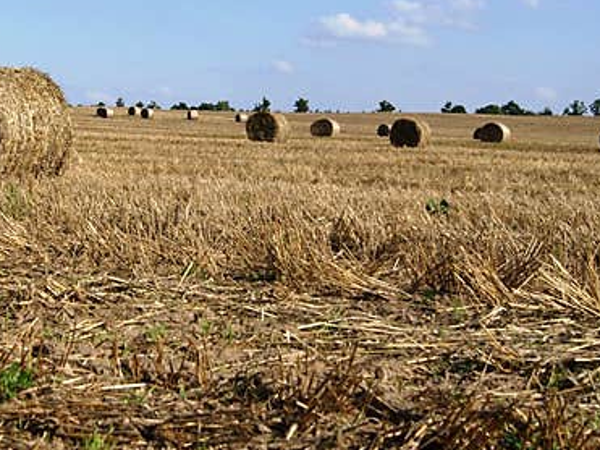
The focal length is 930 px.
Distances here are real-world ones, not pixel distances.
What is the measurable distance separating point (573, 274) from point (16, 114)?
8.66 meters

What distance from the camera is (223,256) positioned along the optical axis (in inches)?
249

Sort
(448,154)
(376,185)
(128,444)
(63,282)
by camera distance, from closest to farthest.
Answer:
(128,444)
(63,282)
(376,185)
(448,154)

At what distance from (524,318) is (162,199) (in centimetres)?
449

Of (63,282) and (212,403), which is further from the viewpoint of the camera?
(63,282)

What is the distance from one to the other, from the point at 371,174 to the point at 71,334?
42.2 ft

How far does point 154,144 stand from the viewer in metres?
24.4

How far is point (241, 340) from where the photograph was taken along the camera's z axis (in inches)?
180

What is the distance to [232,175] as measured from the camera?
48.8ft

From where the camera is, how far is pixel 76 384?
392cm

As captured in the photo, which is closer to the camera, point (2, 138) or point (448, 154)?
point (2, 138)

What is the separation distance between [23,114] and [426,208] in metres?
6.20

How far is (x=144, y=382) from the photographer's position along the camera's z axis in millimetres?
4015

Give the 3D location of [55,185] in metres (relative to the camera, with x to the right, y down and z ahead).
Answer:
(-2.96, -0.48, 11.05)

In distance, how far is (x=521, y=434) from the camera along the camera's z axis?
3.60 metres

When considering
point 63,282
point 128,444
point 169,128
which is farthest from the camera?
point 169,128

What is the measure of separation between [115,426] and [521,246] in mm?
3948

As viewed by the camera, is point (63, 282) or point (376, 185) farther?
point (376, 185)

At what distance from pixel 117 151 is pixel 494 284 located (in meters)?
16.2

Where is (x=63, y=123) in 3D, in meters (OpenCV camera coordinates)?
(-3.55, -1.52, 13.70)

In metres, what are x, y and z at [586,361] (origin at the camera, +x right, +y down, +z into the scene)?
(1.28, 0.62, 4.49)

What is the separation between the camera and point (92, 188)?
10.6 m

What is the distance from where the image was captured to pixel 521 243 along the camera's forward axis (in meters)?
6.91
